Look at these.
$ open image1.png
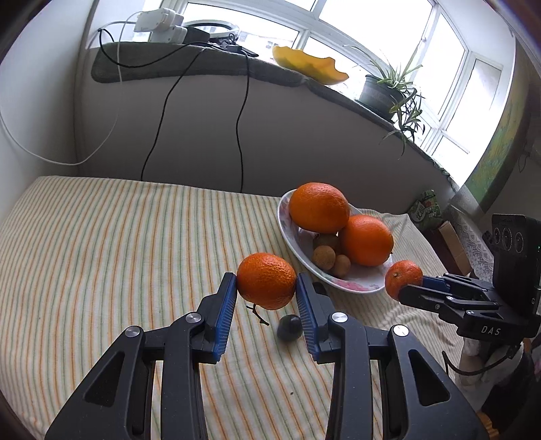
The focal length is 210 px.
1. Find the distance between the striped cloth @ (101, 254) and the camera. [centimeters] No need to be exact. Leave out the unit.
15
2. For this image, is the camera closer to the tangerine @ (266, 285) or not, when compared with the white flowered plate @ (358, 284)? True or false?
true
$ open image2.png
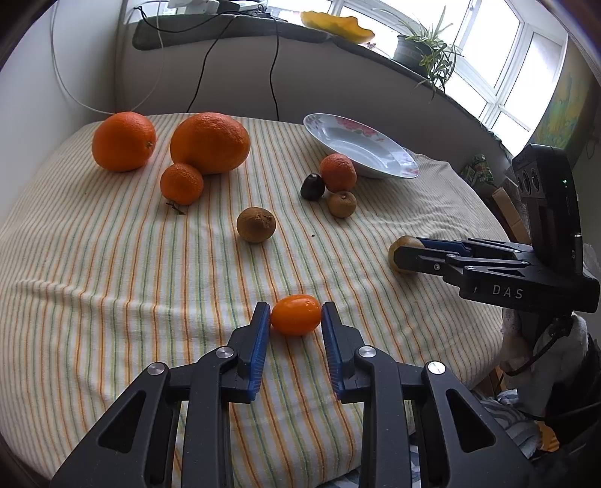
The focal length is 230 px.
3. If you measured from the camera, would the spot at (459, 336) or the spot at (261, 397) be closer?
spot at (261, 397)
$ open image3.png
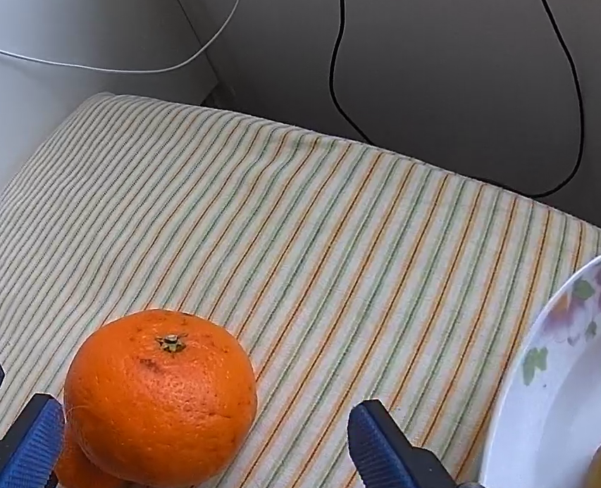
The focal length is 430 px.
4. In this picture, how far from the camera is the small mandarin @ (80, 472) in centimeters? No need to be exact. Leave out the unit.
14
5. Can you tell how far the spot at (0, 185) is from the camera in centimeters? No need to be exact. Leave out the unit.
31
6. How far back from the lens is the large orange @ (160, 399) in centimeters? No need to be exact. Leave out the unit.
12
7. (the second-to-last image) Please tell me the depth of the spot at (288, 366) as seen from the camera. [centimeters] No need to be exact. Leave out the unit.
11
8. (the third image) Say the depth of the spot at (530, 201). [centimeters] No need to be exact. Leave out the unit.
20
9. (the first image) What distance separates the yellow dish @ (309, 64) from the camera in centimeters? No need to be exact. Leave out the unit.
33
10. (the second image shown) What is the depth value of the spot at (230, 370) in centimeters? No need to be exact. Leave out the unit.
7
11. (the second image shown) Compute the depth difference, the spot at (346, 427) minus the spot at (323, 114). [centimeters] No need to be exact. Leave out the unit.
-22
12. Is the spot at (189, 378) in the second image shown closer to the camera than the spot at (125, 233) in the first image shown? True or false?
true
